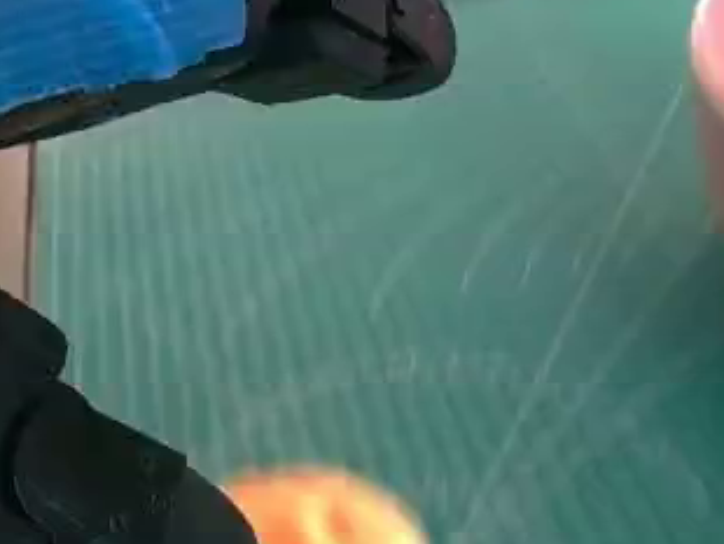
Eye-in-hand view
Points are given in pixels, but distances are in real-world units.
> Kindly provide the distance between pixel <290, 468> and pixel <302, 314>. Tell me briefly.
Somewhere around 2.7 inches.
> How far off is pixel <290, 468> from whoever took this picture? Tell me briefly.
Roughly 11.8 inches.
> Give the depth of pixel <260, 456> relative to the camera. Tell me briefly.
11.9 inches, roughly.
> Compare the depth of pixel <302, 314> and pixel <370, 143>; which is closer to the camera? Tell me briefly.
Pixel <302, 314>.
> how far is it pixel <260, 456> to pixel <421, 286>
Tell me briefly.
That's roughly 3.8 inches.
> Which sits closer to the camera, pixel <309, 103> or pixel <421, 286>, in this frame? Tell me briefly.
Pixel <421, 286> is in front.
